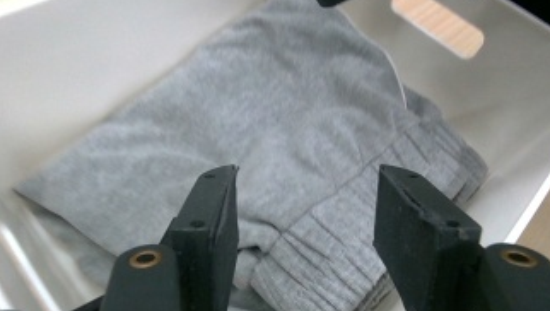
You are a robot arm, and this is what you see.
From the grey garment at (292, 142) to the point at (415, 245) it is 14.0 cm.
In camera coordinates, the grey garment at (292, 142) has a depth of 21.5 cm.
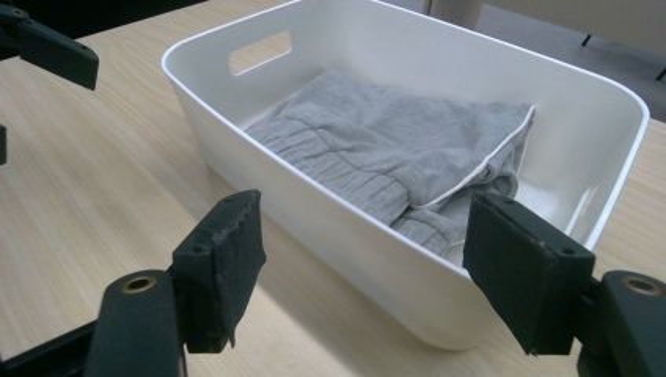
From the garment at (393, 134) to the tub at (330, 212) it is 15.1 cm.
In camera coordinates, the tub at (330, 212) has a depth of 16.6 cm.
